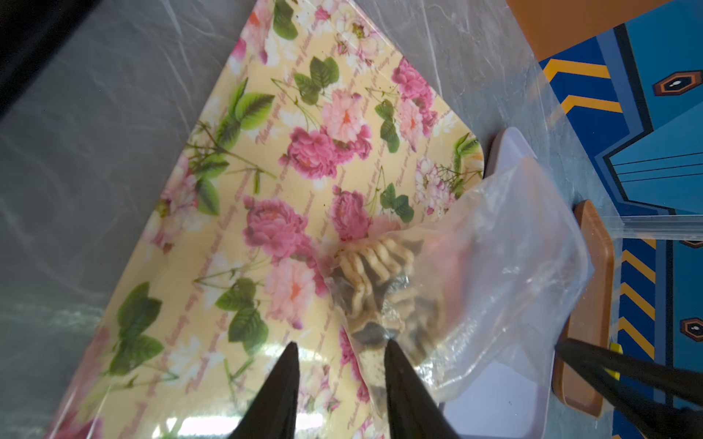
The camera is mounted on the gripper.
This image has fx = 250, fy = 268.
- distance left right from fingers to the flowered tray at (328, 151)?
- 10 millimeters left
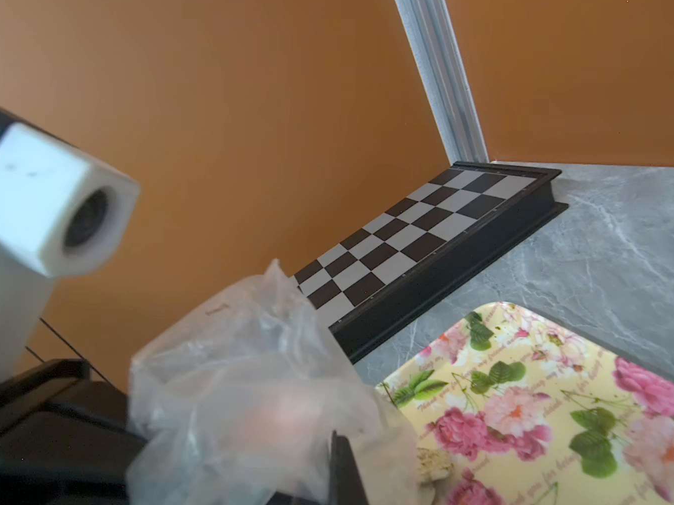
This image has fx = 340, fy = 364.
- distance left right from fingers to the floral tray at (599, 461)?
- 131 millimeters right
